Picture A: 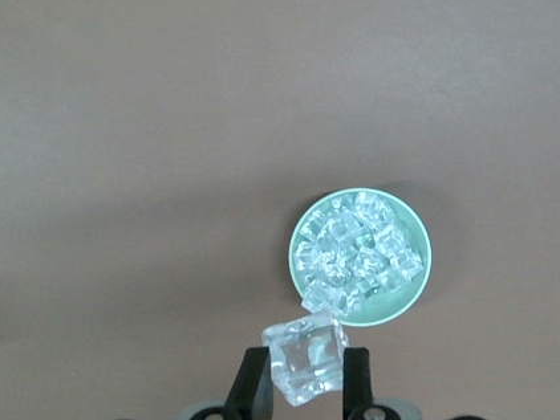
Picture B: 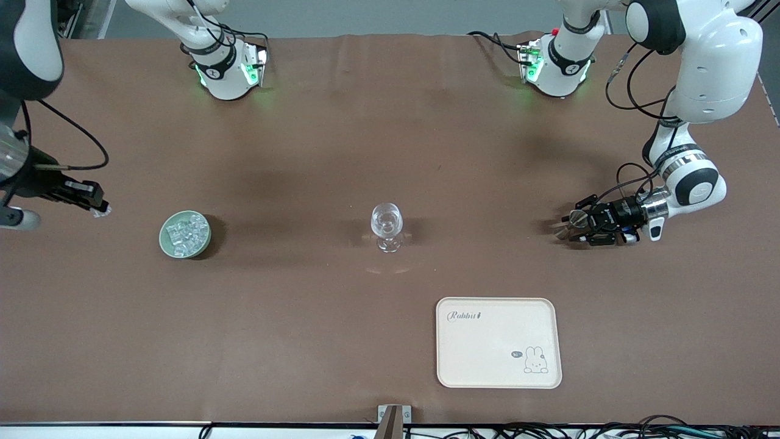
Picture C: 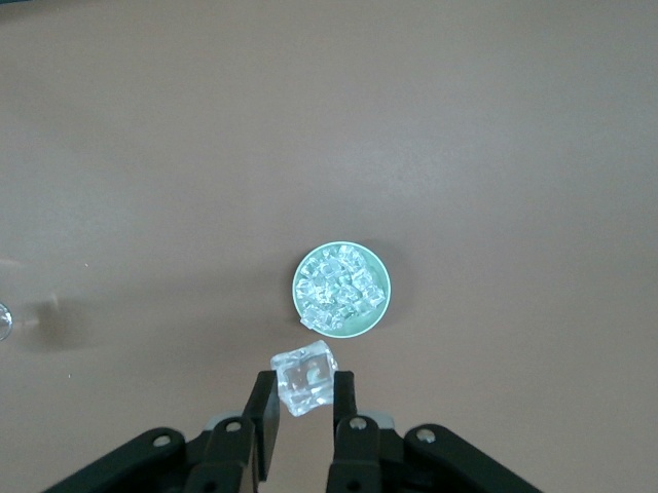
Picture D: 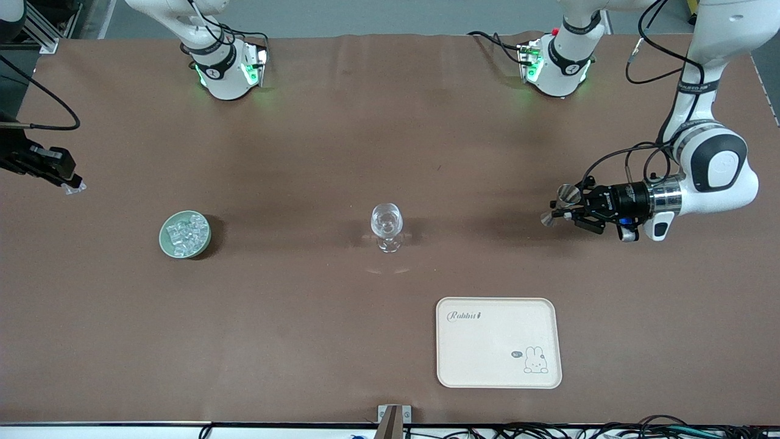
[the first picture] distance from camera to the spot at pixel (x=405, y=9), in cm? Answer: The spot at pixel (x=405, y=9) sits about 48.4 centimeters away.
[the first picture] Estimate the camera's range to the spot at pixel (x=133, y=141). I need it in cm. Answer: I'd say 54.6 centimeters.
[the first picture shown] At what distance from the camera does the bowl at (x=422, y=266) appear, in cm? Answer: The camera is 48.2 centimeters from the bowl at (x=422, y=266).
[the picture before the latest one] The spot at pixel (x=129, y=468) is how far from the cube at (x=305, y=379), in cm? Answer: About 8.7 centimeters.
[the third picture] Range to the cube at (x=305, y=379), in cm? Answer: The depth is 17.5 centimeters.
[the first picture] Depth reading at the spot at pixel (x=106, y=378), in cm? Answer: The camera is 59.8 centimeters from the spot at pixel (x=106, y=378).
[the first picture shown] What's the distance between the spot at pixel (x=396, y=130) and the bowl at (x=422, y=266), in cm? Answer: It's about 13.8 centimeters.
